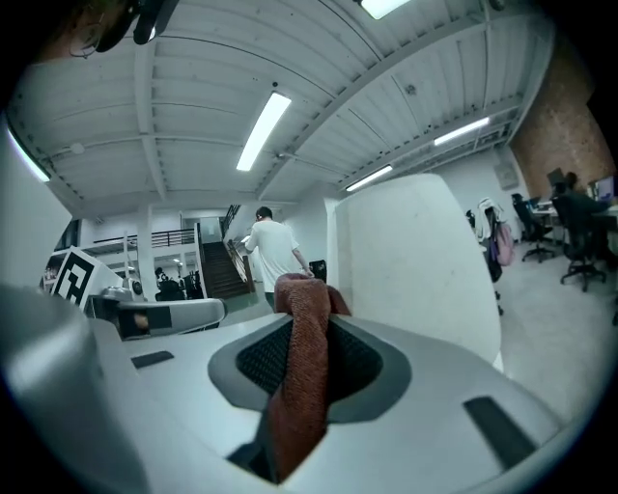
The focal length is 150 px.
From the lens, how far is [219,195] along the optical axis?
275.4 cm

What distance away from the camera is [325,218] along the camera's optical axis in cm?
337.8

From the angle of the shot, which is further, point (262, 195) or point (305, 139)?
point (262, 195)

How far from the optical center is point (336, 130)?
1.934 meters

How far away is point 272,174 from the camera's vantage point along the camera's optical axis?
2.601 meters

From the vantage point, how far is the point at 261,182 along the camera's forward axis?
2.949 metres

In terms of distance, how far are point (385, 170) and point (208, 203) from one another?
144.83 inches

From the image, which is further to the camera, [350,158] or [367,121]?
[350,158]

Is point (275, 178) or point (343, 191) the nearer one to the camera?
point (275, 178)

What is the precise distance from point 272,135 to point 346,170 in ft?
6.406

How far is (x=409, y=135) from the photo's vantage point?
6.850 feet

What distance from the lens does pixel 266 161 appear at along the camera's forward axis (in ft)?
7.709

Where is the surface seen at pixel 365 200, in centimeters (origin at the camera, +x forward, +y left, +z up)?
(11.8, -4.8, 3.8)

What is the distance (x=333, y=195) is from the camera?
3634 millimetres

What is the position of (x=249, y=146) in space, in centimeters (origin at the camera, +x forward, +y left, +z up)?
(143.1, 69.7, 113.4)

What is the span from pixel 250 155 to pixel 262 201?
1825mm

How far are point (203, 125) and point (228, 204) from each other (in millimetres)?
1784
